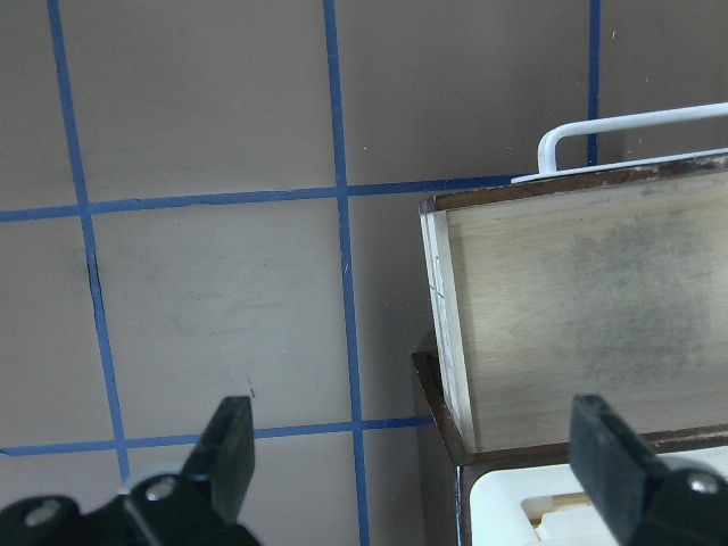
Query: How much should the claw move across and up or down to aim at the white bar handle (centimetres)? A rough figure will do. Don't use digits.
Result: right by twenty-one centimetres, up by ten centimetres
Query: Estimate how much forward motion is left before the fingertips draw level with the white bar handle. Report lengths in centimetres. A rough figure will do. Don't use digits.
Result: twenty-two centimetres
